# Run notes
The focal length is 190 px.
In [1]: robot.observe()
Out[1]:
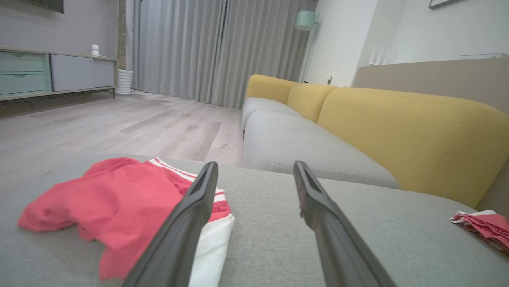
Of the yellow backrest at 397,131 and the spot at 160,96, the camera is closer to the yellow backrest at 397,131.
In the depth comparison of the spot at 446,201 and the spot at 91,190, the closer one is the spot at 91,190.
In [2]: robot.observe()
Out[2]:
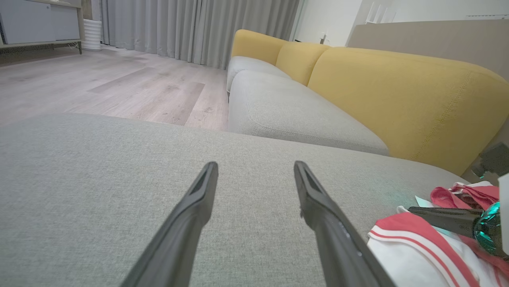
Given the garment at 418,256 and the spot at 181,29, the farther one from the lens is the spot at 181,29.
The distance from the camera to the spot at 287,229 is 0.206 m.
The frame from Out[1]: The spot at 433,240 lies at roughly 0.323 m from the camera.
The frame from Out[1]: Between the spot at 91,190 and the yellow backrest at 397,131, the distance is 1.045 m.
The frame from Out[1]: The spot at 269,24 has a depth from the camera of 3.274 m.
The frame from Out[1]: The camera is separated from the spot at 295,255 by 0.245 m.
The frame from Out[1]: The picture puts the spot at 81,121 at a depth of 1.544 m.
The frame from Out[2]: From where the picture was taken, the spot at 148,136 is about 0.319 m away.
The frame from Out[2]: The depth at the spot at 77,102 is 1.140 m.
